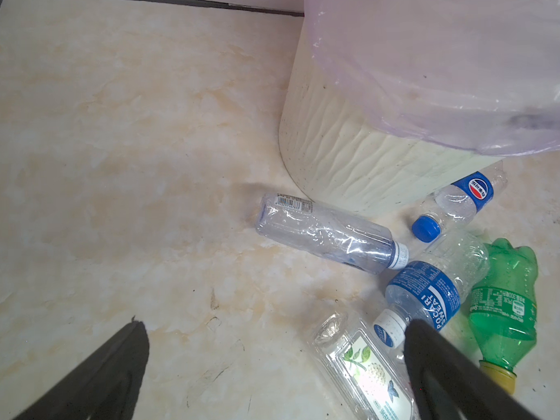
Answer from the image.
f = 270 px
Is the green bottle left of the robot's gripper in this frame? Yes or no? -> No
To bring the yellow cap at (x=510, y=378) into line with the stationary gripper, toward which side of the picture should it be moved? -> Left
